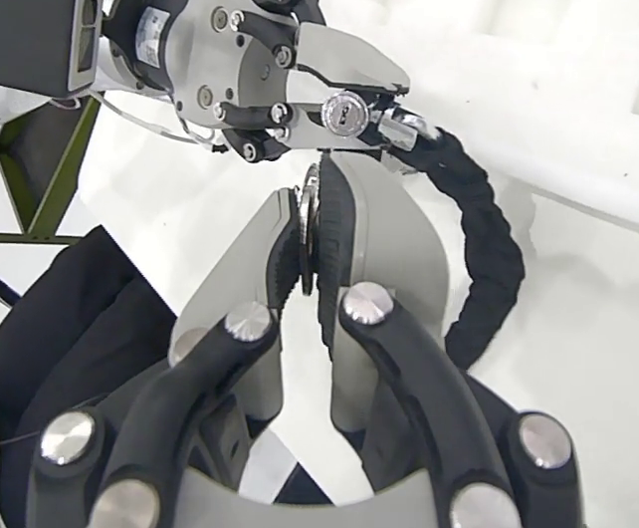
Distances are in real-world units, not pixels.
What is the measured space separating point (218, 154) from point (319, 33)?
291 millimetres

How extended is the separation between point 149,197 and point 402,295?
482mm

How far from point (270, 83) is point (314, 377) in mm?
246

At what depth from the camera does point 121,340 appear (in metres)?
0.669

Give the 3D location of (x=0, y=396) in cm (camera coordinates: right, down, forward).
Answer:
(-50.5, 20.6, 76.9)

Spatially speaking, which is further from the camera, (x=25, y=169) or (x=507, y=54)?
(x=25, y=169)

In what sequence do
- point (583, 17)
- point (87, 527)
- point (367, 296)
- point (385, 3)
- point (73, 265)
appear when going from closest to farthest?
point (87, 527), point (367, 296), point (583, 17), point (385, 3), point (73, 265)

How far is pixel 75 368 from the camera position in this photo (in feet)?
2.270

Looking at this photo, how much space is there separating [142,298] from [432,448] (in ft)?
2.195

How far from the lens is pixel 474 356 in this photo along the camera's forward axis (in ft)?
0.990

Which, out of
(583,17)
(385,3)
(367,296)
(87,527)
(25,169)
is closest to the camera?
(87,527)

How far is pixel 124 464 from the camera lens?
0.224ft

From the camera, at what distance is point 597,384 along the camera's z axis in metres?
0.270

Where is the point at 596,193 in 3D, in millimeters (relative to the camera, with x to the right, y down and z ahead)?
(140, -35, 233)

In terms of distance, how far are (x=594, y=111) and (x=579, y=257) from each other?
8.5 cm

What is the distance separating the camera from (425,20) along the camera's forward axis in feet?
0.922

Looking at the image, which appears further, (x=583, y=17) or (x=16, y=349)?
(x=16, y=349)

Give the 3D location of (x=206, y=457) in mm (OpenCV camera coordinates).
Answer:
(-18, 30, 80)

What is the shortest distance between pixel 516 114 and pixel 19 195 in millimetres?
1125

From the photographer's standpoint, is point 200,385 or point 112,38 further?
point 112,38

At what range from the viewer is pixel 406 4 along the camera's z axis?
288mm

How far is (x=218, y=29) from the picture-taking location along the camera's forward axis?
0.704 feet

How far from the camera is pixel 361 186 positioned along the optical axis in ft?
0.343
